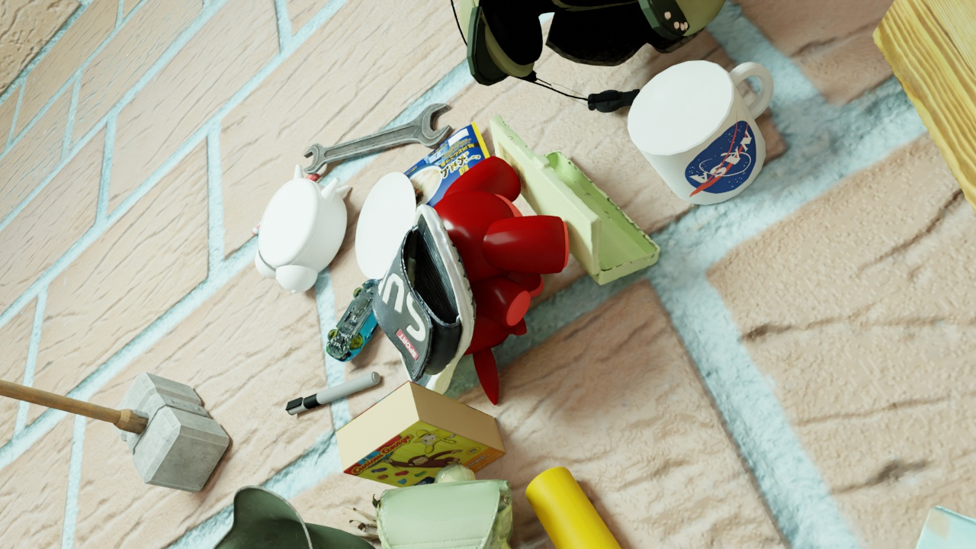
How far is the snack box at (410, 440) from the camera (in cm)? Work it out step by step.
Edges: (339, 455), (496, 421)
Physical size parallel to the image plane ≈ 14.6 cm
Size in the image = √((496 - 339)² + (455 - 421)²) = 161 px
Focal length ≈ 700 px
Depth = focal length · physical size / size in the image = 700 · 14.6 / 161 = 63.5 cm
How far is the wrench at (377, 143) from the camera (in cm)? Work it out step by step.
Edges: (306, 173), (449, 125)
Physical size parallel to the image plane ≈ 20.8 cm
Size in the image = √((449 - 306)² + (173 - 125)²) = 151 px
Depth = focal length · physical size / size in the image = 700 · 20.8 / 151 = 96.4 cm
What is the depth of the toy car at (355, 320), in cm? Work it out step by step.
Edges: (378, 280), (331, 357)
Physical size parallel to the image plane ≈ 10.6 cm
Size in the image = √((378 - 331)² + (357 - 280)²) = 90 px
Depth = focal length · physical size / size in the image = 700 · 10.6 / 90 = 82.4 cm
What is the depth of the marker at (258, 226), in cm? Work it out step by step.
Edges: (252, 232), (316, 173)
Physical size parallel to the image plane ≈ 13.1 cm
Size in the image = √((316 - 252)² + (232 - 173)²) = 87 px
Depth = focal length · physical size / size in the image = 700 · 13.1 / 87 = 105.4 cm
